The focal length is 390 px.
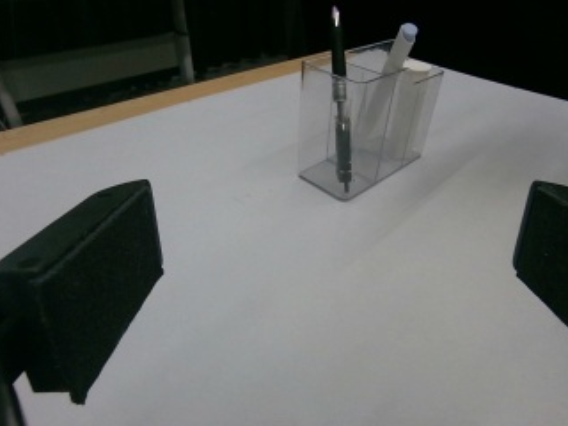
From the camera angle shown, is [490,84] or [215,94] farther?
[490,84]

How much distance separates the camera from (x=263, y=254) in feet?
0.897

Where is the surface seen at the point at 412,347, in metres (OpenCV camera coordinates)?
(0.073, 0.076, 0.212)

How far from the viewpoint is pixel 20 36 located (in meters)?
1.550

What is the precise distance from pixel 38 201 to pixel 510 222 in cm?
38.2

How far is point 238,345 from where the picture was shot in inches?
8.48

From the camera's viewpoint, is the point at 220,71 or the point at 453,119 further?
the point at 220,71

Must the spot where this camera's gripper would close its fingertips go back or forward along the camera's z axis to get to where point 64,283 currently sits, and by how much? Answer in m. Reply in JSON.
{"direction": "back", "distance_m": 0.049}

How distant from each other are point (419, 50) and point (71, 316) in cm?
108.7

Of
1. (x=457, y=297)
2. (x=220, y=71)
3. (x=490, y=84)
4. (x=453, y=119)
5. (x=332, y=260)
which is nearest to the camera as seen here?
(x=457, y=297)

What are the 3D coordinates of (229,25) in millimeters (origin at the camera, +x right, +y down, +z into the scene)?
(-340, -1192, 2472)

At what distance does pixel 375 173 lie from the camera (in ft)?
1.094

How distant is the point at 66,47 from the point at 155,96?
1.397 metres

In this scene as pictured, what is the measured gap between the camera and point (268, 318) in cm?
23.0

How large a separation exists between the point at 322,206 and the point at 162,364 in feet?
0.557

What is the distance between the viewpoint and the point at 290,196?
330 mm

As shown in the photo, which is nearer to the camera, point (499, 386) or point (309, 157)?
point (499, 386)

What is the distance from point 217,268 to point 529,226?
8.13 inches

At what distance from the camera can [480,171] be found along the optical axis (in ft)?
1.198

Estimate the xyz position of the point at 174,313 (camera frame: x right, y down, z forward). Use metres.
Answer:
(-0.064, 0.059, 0.233)

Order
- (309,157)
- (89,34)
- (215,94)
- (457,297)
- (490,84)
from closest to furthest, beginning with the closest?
1. (457,297)
2. (309,157)
3. (215,94)
4. (490,84)
5. (89,34)

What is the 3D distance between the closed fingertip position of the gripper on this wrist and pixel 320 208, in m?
0.206

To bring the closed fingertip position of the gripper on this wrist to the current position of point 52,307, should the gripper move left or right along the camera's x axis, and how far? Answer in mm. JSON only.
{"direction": "left", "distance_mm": 51}

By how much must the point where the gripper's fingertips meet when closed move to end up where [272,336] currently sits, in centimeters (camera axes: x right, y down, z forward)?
(-2.3, 6.8, 10.9)

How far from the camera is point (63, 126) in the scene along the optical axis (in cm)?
46.9

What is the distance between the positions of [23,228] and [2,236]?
14 millimetres

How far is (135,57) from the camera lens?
173.7 cm
